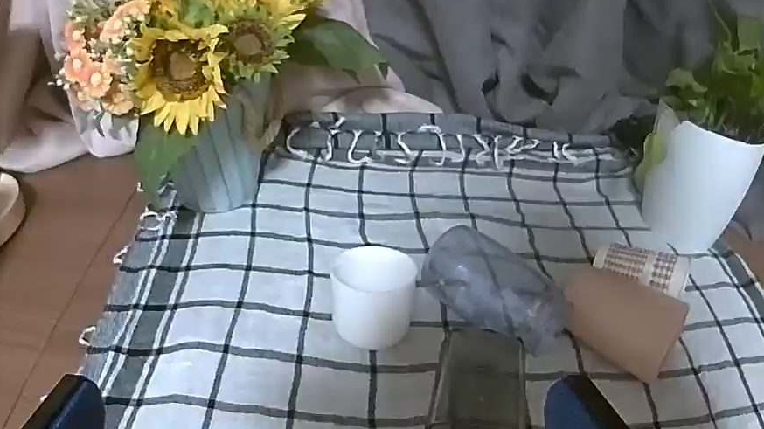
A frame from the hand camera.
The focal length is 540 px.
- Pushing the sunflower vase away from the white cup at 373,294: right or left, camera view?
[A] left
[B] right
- A
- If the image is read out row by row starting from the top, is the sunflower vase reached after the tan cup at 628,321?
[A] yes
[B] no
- B
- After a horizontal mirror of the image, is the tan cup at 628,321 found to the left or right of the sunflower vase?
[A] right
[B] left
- B
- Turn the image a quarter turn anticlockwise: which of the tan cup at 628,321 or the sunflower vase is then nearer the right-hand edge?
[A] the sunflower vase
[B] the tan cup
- B
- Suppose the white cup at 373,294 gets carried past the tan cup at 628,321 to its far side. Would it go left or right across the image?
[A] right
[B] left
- A
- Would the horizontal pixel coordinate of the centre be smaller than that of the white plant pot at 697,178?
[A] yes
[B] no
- A
